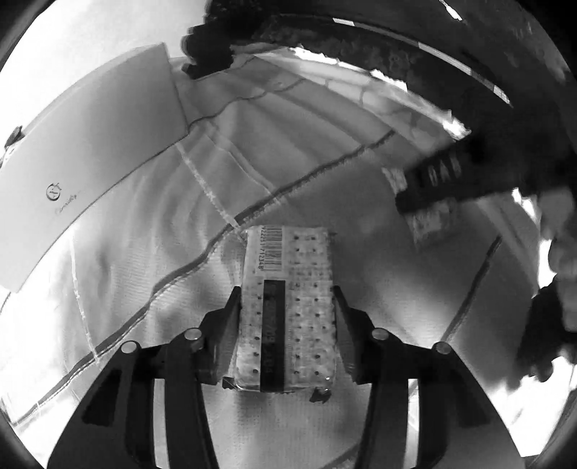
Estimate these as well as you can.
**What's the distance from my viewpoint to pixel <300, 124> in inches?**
8.0 inches

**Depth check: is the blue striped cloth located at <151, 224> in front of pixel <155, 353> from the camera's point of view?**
No

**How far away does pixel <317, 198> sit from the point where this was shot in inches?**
6.0 inches

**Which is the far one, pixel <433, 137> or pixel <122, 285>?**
Pixel <433, 137>

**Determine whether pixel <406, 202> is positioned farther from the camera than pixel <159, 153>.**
No

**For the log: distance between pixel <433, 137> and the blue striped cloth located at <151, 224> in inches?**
12.3 inches

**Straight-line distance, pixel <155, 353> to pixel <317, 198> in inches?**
5.3 inches

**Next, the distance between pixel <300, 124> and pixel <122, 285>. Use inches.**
8.3 inches

